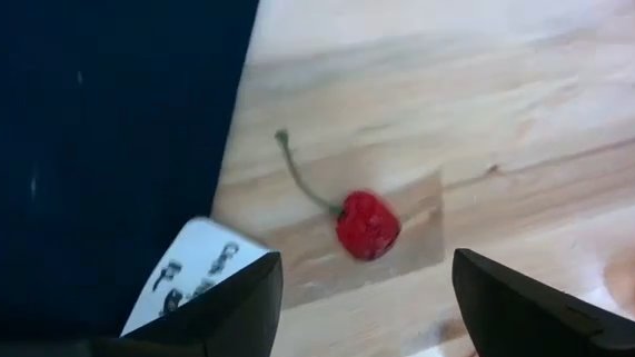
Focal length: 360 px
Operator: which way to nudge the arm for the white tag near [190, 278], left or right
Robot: Left
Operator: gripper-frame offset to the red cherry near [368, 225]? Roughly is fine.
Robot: Right: 0 cm, up: 1 cm, forward: 1 cm
